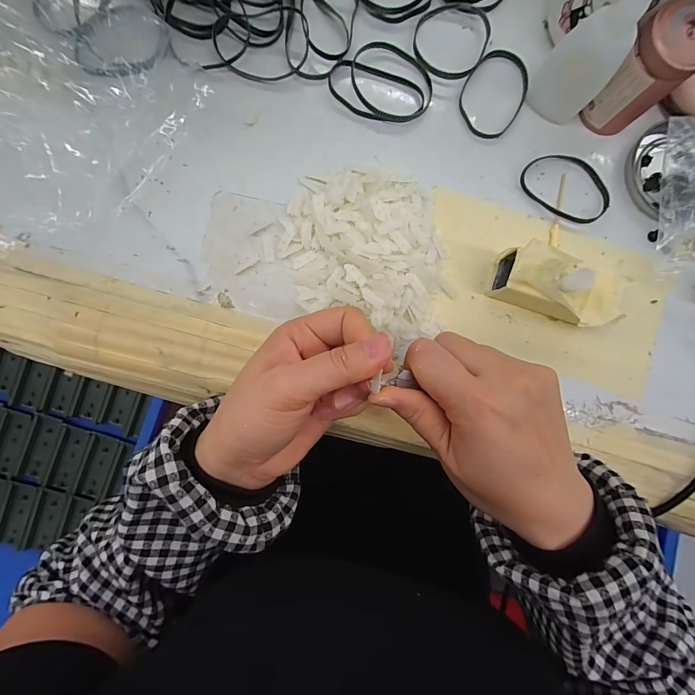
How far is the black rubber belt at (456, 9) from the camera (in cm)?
26.3
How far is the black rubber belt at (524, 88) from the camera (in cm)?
26.5
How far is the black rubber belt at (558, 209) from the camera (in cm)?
26.7
